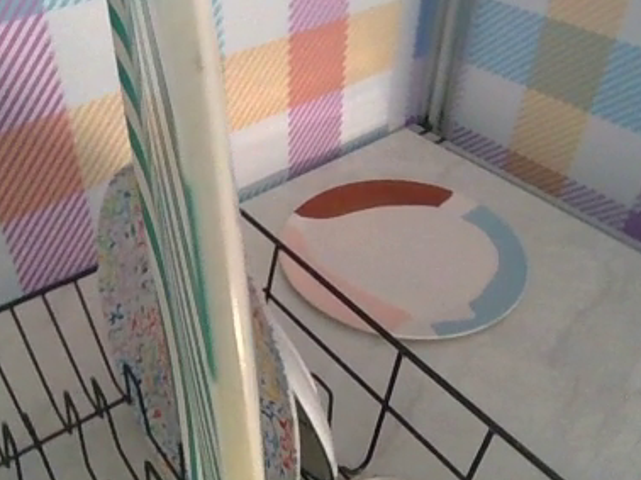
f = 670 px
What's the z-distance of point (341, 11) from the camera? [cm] 77.2 cm
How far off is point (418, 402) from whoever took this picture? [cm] 55.9 cm
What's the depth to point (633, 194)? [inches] 32.1 in
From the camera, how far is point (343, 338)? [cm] 61.2 cm
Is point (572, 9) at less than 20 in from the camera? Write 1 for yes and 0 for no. 0
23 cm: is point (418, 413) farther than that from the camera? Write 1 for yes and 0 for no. 1
